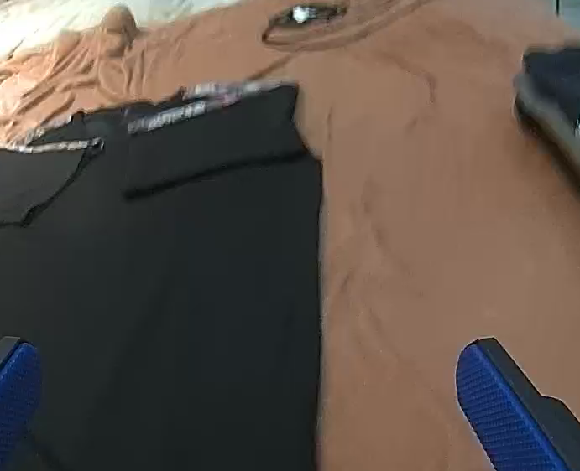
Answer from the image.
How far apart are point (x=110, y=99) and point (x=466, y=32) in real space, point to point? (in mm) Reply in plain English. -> The actual distance between point (x=110, y=99) and point (x=466, y=32) is close to 527 millimetres.
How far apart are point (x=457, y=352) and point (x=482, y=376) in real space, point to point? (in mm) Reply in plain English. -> The actual distance between point (x=457, y=352) and point (x=482, y=376) is close to 196 millimetres.
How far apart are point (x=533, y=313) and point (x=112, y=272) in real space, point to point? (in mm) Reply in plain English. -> The actual distance between point (x=533, y=313) and point (x=112, y=272) is close to 312 millimetres.
